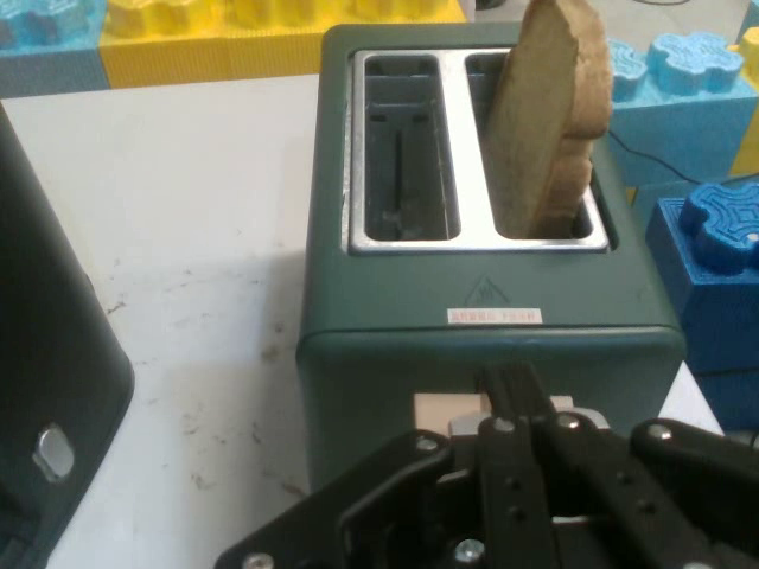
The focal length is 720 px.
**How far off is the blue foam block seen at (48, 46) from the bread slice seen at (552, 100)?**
Approx. 77.2 centimetres.

